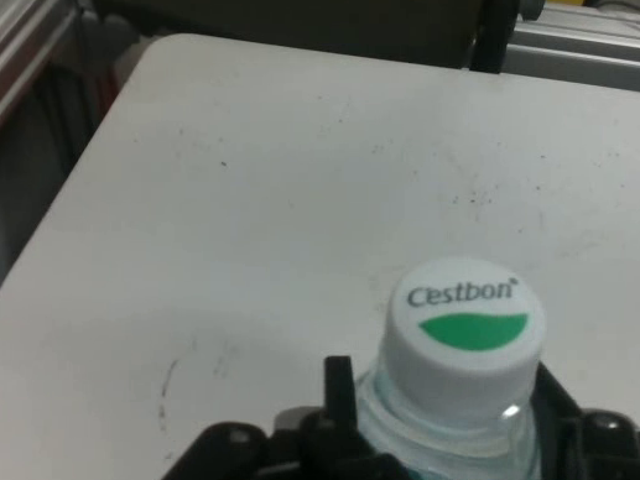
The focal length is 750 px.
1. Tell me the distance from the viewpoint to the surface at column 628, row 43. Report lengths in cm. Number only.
68.3
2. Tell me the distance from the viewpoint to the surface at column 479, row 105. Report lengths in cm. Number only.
52.4
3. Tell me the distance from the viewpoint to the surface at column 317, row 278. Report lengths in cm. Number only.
40.9
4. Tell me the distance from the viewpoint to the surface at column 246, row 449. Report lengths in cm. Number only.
12.7
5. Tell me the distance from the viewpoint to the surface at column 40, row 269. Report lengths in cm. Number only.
40.6
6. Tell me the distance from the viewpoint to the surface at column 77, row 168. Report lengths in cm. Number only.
46.1
